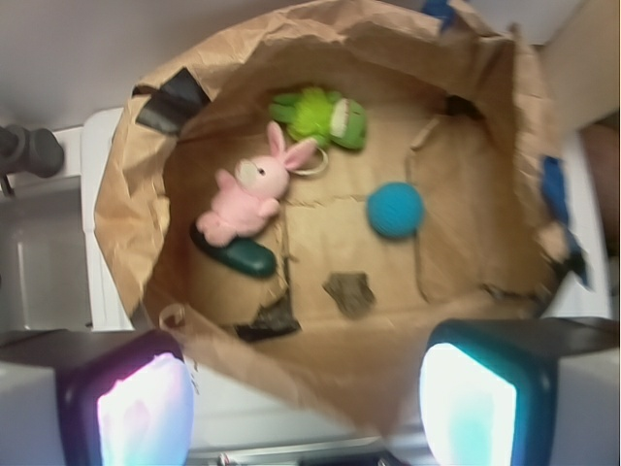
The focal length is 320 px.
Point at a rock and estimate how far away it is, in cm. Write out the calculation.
Pixel: (348, 292)
Edge pixels: (337, 272), (368, 312)
Span in pixels = √((368 - 337)² + (312 - 272)²) = 51 px
Physical span ≈ 3.7 cm
Depth = focal length · physical span / span in pixels = 320 · 3.7 / 51 = 23.2 cm
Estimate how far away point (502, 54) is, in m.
0.177
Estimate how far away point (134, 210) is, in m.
0.166
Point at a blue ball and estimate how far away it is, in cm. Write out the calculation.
Pixel: (394, 211)
Edge pixels: (366, 210), (423, 210)
Span in pixels = 423 - 366 = 57 px
Physical span ≈ 4.0 cm
Depth = focal length · physical span / span in pixels = 320 · 4.0 / 57 = 22.5 cm
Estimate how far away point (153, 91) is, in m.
0.166
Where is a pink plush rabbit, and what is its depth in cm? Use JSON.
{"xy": [250, 187], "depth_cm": 22.6}
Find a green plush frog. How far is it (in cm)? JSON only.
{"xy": [317, 117], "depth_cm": 23.9}
